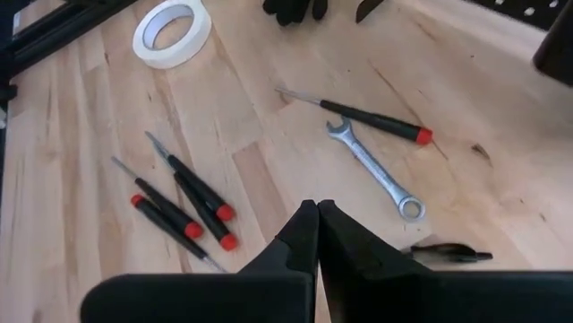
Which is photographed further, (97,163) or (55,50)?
(55,50)

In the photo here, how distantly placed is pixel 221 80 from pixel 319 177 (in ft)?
0.593

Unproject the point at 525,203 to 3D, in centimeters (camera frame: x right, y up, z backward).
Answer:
(18.0, -3.2, -22.1)

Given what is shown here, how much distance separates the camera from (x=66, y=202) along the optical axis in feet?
1.156

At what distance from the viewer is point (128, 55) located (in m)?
0.430

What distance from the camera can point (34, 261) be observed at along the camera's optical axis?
332 millimetres

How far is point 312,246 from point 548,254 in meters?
0.230

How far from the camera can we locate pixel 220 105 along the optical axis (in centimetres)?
34.2

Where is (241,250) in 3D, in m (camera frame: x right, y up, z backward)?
(-0.047, -0.082, -0.269)

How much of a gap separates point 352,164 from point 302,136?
2.35 inches

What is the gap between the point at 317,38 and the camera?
1.118 ft

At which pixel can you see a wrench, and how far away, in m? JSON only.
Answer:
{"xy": [374, 170], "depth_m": 0.261}

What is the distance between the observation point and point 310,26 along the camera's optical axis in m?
0.350

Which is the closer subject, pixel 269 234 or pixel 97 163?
pixel 269 234

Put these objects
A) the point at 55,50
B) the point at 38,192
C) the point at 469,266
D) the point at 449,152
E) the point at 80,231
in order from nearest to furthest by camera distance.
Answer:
1. the point at 469,266
2. the point at 449,152
3. the point at 80,231
4. the point at 38,192
5. the point at 55,50

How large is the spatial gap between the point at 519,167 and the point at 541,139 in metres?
0.031

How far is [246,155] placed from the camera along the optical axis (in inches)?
12.06

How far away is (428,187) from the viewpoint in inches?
9.65
